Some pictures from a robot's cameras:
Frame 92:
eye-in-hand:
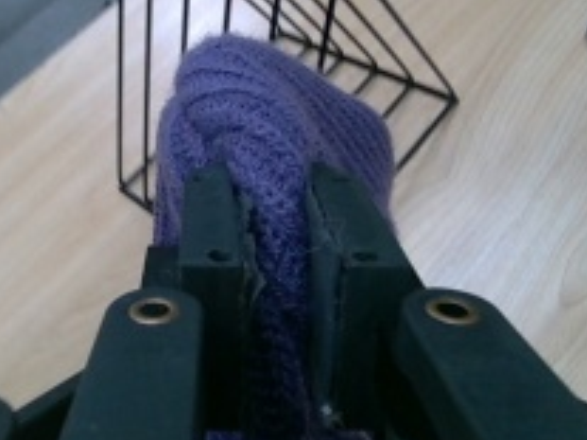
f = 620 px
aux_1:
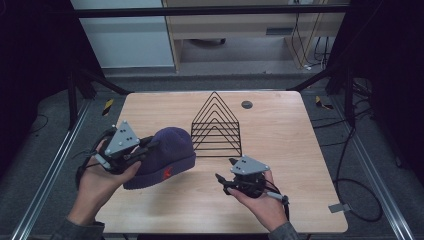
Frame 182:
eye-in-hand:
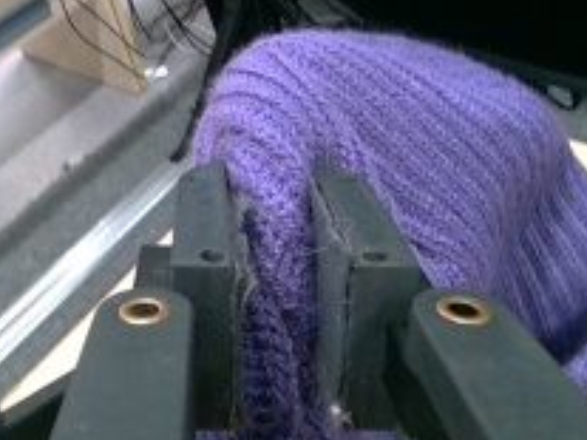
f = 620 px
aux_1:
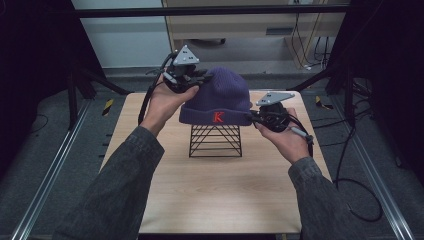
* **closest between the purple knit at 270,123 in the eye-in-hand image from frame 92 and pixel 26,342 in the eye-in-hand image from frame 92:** purple knit at 270,123 in the eye-in-hand image from frame 92
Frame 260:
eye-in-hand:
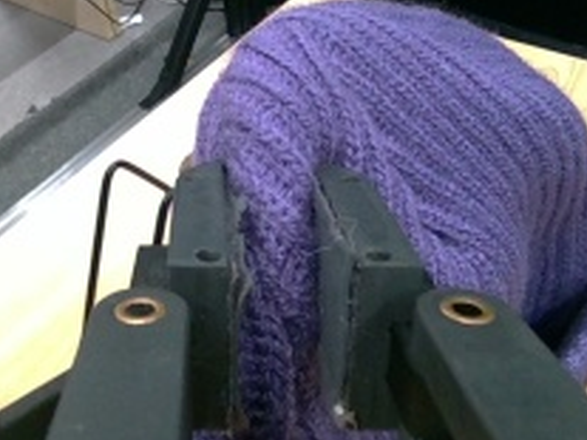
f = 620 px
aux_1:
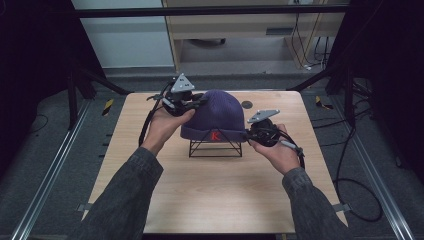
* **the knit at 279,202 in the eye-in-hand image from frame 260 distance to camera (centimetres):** 10
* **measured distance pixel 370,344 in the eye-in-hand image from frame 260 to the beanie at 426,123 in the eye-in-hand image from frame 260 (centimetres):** 6
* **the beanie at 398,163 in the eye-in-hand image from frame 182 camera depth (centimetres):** 12
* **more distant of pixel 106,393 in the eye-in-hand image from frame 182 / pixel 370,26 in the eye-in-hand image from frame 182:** pixel 370,26 in the eye-in-hand image from frame 182
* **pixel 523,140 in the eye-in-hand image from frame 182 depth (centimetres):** 14
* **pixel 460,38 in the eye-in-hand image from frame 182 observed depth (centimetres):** 149
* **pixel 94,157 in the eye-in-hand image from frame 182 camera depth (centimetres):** 149
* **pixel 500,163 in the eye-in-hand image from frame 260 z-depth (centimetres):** 13
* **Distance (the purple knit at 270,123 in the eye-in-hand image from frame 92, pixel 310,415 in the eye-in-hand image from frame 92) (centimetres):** 5
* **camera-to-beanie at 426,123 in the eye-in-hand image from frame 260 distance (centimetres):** 13
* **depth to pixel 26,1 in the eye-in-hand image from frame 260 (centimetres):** 167
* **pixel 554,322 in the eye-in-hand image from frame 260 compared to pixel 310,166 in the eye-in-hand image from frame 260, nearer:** pixel 310,166 in the eye-in-hand image from frame 260
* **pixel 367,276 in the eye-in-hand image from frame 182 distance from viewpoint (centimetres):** 8
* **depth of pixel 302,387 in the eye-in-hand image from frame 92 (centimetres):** 9
